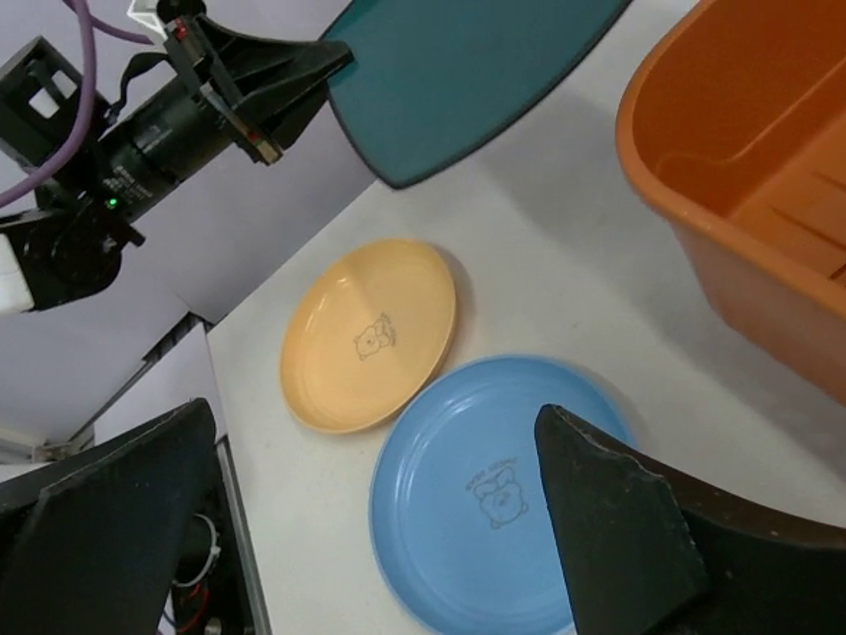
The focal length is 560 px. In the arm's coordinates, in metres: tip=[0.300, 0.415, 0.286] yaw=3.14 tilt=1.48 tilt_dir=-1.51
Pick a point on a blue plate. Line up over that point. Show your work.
Blue plate: pixel (461, 530)
Where the gripper would land: (622, 582)
Offset right in the image ≈ -0.103 m
Offset up in the image ≈ 0.045 m
Image right, in the arm's axes = (cos(yaw), sin(yaw)) = (cos(3.14), sin(3.14)) = (-1.000, 0.002)
Image up, in the arm's axes = (-sin(yaw), cos(yaw)) = (-0.002, -1.000)
Move = offset right × image right + offset up × image up = -0.103 × (-1.000, 0.002) + 0.045 × (-0.002, -1.000) = (0.103, -0.045) m
Goal = tip + move = (0.300, 0.415) + (0.103, -0.045) = (0.403, 0.370) m
Distance to move = √(0.103² + (-0.045)²) = 0.112 m
Lined up before moving (within 0.02 m)? 0.112 ≥ 0.02, so no
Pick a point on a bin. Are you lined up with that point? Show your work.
Bin: pixel (736, 121)
Where the gripper would land: (622, 582)
Offset right in the image ≈ 0.136 m
Offset up in the image ≈ 0.222 m
Image right, in the arm's axes = (cos(yaw), sin(yaw)) = (cos(3.14), sin(3.14)) = (-1.000, 0.002)
Image up, in the arm's axes = (-sin(yaw), cos(yaw)) = (-0.002, -1.000)
Move = offset right × image right + offset up × image up = 0.136 × (-1.000, 0.002) + 0.222 × (-0.002, -1.000) = (-0.136, -0.222) m
Goal = tip + move = (0.300, 0.415) + (-0.136, -0.222) = (0.164, 0.193) m
Distance to move = √((-0.136)² + (-0.222)²) = 0.260 m
Lined up (within 0.02 m)? 0.260 ≥ 0.02, so no
